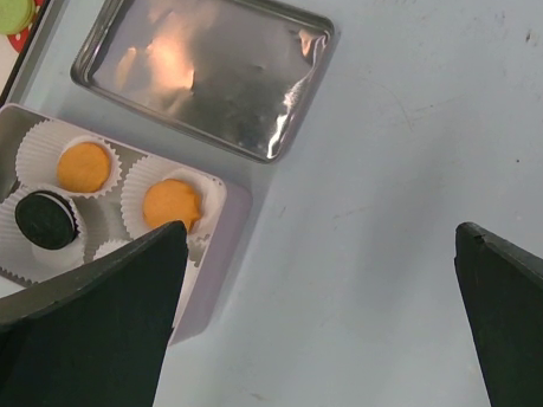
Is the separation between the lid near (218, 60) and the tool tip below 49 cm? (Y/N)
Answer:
Y
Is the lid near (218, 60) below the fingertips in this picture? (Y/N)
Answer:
N
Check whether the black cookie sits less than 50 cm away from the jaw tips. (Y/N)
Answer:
Y
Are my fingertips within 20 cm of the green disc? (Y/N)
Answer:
N
